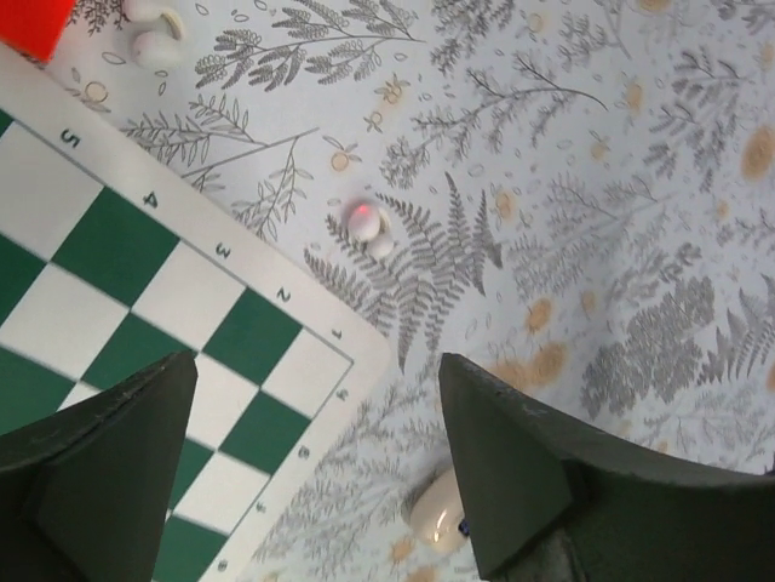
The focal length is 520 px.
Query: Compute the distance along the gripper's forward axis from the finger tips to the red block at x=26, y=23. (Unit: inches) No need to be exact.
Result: About 4in.
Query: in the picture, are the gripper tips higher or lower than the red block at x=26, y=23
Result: In the picture, the gripper tips appear lower than the red block at x=26, y=23.
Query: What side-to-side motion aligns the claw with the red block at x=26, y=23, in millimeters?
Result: Best guess: 96mm to the left.
